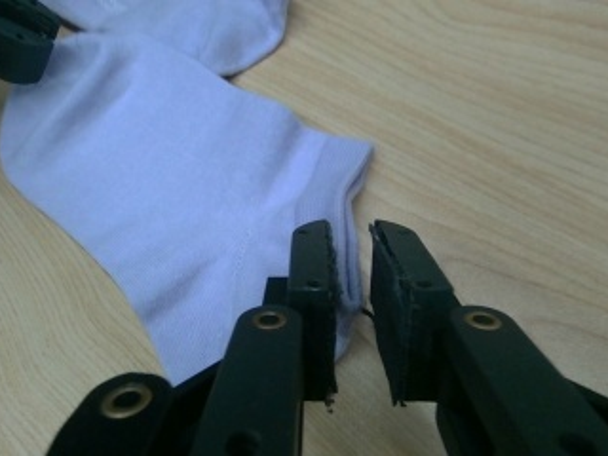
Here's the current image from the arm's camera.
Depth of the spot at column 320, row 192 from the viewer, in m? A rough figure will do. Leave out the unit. 0.12
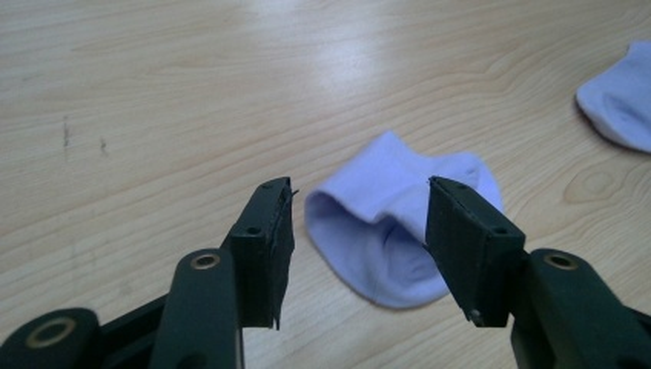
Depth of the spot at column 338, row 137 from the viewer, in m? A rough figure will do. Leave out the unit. 0.23
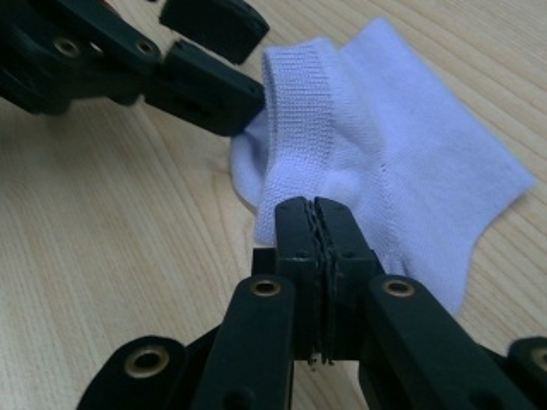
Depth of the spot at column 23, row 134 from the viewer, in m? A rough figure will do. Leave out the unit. 0.17
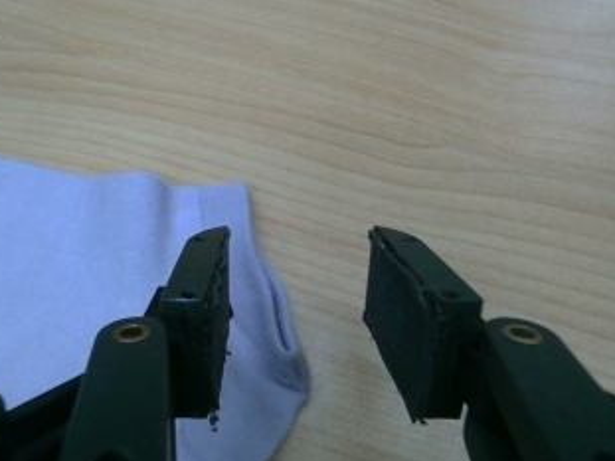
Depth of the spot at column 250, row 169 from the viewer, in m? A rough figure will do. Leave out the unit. 0.16
